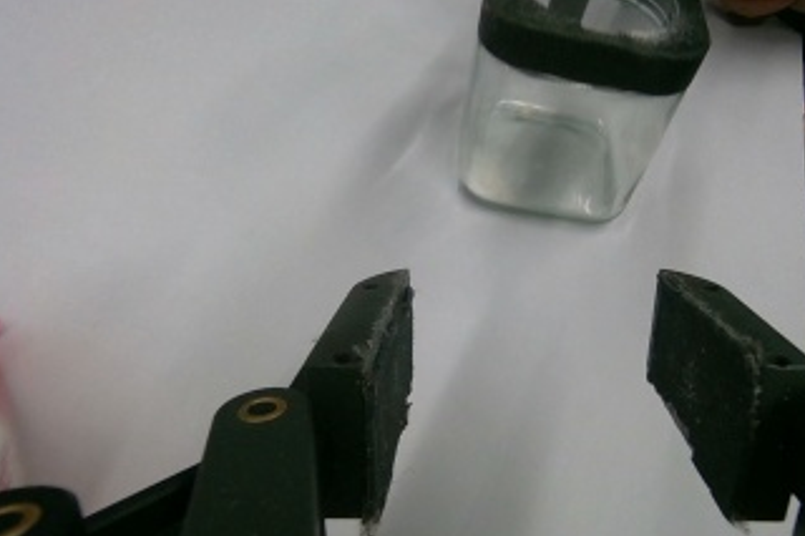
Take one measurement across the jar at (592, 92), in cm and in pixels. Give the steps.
Actual size: about 6.8 cm
Edges: (475, 73), (676, 107)
Apparent size = sqrt((676 - 475)^2 + (107 - 73)^2) = 204 px
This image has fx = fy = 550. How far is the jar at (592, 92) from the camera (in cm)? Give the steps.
Depth = focal length * actual size / apparent size = 550 * 6.8 / 204 = 18.3 cm
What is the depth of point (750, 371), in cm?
7.4
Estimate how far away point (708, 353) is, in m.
0.085
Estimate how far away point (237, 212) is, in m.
0.204
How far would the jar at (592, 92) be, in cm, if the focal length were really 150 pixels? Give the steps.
Depth = focal length * actual size / apparent size = 150 * 6.8 / 204 = 5.0 cm
